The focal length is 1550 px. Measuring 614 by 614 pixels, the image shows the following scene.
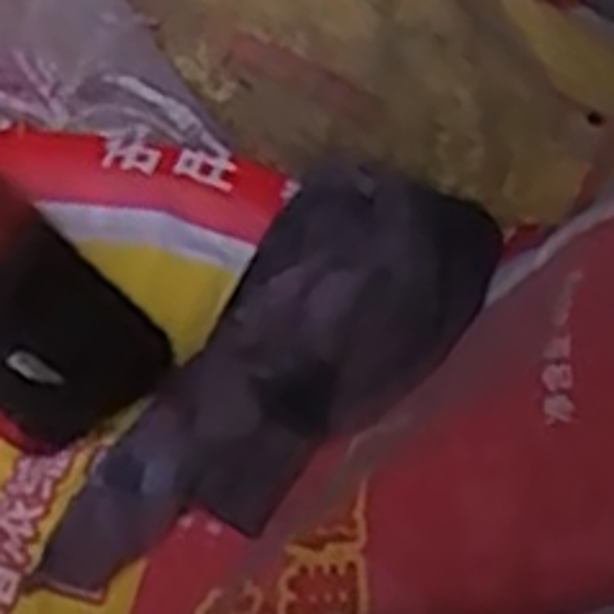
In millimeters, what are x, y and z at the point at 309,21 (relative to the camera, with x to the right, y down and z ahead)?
(2, -178, 961)

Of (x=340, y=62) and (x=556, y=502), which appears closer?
(x=556, y=502)

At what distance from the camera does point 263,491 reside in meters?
0.904

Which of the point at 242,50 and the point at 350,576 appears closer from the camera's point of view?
the point at 350,576

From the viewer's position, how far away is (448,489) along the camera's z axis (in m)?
0.822

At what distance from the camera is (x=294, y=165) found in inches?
37.47

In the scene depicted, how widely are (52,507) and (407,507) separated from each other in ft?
0.676

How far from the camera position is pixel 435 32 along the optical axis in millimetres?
965

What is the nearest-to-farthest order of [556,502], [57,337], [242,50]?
[556,502] < [57,337] < [242,50]

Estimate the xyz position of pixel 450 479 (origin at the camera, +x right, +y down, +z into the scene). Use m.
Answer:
(0.076, 0.091, 0.822)

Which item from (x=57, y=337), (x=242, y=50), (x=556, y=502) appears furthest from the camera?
(x=242, y=50)

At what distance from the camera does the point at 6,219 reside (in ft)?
2.968

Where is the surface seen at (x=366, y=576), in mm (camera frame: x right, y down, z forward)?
(32, 143, 835)

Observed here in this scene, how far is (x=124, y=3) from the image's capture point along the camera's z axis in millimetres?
961

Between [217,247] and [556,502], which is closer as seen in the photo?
[556,502]

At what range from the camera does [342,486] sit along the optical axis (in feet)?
2.830

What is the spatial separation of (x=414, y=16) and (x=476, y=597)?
0.365 metres

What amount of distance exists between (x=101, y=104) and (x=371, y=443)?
0.895 feet

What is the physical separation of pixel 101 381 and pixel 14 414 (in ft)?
0.171

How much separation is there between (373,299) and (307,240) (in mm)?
58

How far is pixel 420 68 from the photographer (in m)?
0.960

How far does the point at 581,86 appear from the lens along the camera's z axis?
0.998 m

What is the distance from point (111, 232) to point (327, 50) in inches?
6.87
